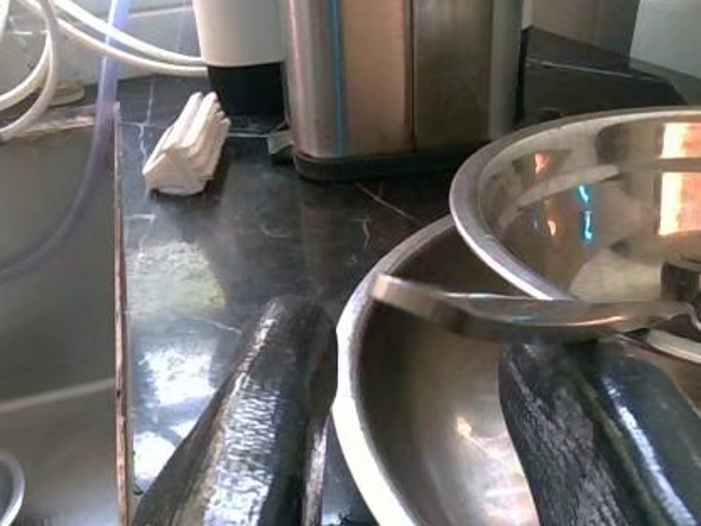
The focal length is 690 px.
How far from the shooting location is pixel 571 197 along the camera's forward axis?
0.200 metres

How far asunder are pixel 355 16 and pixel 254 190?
91mm

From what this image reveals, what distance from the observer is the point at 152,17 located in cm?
48.7

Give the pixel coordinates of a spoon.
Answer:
(526,312)

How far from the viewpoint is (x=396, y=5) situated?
294 mm

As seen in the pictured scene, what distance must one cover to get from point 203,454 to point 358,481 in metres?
0.059

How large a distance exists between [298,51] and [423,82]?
0.190 feet

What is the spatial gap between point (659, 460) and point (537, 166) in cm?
14.3

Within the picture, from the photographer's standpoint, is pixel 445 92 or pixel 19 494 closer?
pixel 445 92

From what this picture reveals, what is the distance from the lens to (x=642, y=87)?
0.429m

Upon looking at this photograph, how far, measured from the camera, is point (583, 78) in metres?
0.453

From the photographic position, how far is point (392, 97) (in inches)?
12.30

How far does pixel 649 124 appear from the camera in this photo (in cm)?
20.7

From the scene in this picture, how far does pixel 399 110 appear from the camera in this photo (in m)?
0.316

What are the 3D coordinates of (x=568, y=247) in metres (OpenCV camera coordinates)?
(0.063, -0.004, 0.197)

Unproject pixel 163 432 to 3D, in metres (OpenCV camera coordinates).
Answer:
(-0.051, 0.046, 0.180)

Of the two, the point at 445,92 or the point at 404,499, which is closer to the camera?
the point at 404,499
